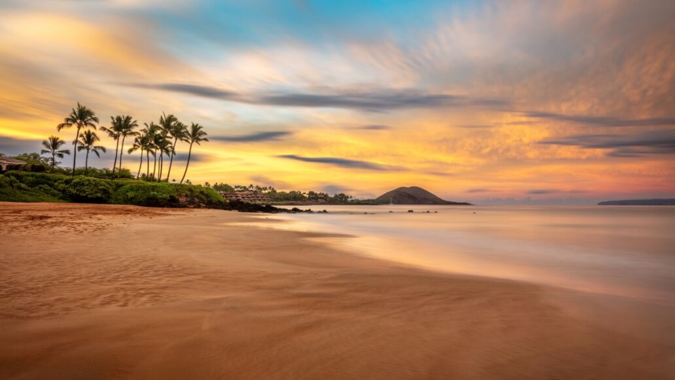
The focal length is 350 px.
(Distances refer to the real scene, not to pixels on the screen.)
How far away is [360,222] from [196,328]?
114 feet

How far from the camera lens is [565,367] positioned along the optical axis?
348 centimetres

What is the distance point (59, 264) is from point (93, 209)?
26.6m

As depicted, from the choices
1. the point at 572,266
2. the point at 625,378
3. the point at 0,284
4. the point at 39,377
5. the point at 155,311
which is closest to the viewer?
the point at 39,377

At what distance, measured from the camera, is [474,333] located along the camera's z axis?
4.20 m

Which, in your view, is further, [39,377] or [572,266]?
[572,266]

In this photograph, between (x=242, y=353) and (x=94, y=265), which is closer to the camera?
(x=242, y=353)

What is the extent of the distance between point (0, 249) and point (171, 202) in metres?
44.8

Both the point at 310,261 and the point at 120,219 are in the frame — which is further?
the point at 120,219

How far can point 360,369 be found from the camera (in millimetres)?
3199

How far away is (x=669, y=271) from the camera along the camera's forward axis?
35.0ft

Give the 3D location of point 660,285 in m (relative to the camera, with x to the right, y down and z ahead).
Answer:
(7.74, 2.29, 8.41)

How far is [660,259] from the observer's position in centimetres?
1334

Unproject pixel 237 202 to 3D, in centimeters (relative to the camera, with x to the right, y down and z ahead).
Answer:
(-1751, 211, 6134)

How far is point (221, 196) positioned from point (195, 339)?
193 ft

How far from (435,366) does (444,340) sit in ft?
2.21

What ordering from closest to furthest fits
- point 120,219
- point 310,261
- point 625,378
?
point 625,378 < point 310,261 < point 120,219

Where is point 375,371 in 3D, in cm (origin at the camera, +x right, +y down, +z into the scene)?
(35, 164, 320)

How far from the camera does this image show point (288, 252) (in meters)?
11.0

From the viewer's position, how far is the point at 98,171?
66.4 m

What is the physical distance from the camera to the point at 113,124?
6462 centimetres

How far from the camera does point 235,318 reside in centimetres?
437

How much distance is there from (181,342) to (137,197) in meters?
50.2
